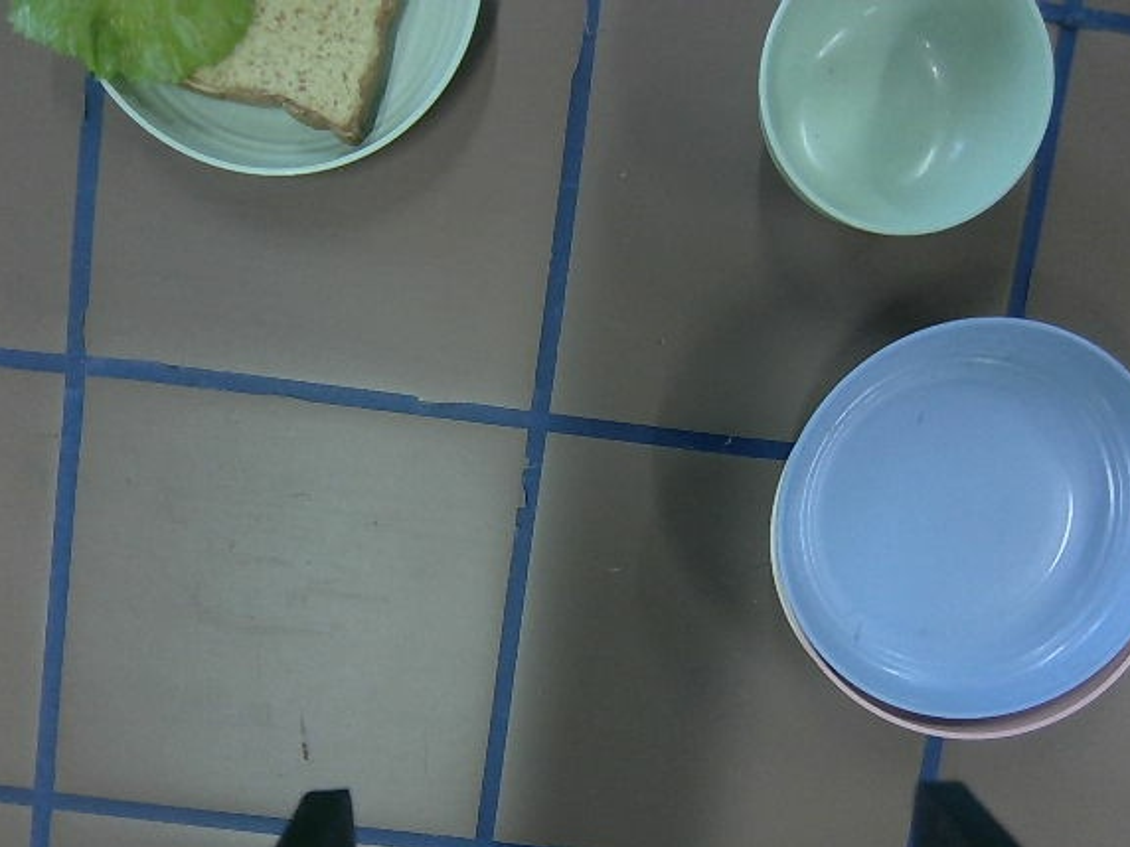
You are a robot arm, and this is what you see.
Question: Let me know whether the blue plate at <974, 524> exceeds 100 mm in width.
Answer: Yep

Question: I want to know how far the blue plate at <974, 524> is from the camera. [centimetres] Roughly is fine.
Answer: Roughly 49 cm.

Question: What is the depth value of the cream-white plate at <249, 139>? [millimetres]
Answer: It's about 457 mm away.

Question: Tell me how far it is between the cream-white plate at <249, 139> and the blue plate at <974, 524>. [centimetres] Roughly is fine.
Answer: Somewhere around 42 cm.

